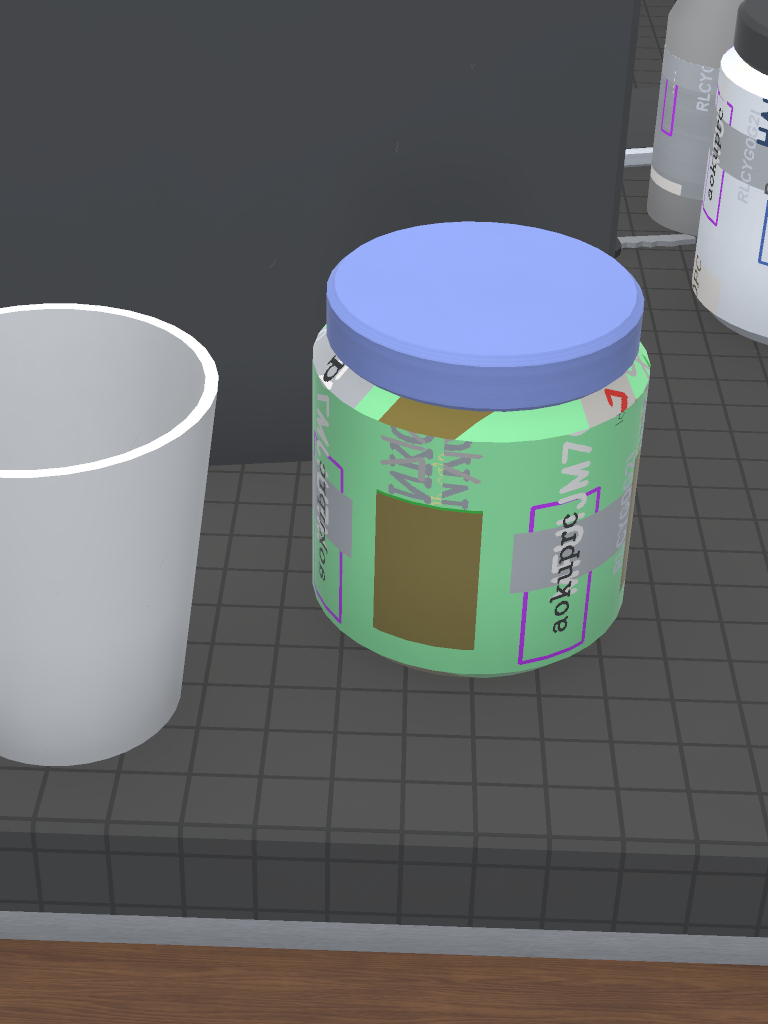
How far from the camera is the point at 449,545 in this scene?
1.394 ft

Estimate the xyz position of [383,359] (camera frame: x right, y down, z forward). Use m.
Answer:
(0.000, -0.036, 0.410)

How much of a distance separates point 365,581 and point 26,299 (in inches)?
5.39

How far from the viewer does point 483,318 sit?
0.417 metres

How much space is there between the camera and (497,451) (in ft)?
1.343

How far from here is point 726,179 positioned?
594 mm

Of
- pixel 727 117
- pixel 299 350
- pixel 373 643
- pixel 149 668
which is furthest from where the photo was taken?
pixel 727 117

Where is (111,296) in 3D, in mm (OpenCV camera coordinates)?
(-78, -62, 502)

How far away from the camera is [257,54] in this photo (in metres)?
0.469

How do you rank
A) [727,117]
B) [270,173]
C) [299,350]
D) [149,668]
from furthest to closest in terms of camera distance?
1. [727,117]
2. [299,350]
3. [270,173]
4. [149,668]

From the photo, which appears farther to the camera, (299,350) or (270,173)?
(299,350)

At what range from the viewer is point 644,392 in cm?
43.2

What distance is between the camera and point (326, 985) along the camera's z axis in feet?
4.865

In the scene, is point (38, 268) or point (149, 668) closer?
point (149, 668)

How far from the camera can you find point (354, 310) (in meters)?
0.419

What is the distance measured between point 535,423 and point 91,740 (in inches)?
5.10

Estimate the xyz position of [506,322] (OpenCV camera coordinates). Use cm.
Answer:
(2.9, -4.5, 41.5)

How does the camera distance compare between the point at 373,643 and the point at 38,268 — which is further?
the point at 38,268

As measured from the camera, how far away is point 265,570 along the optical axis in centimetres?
49.2

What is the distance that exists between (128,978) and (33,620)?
1.163m

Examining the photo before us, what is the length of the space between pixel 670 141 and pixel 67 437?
32.7cm

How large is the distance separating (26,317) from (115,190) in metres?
0.073

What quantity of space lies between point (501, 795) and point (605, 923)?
39 mm
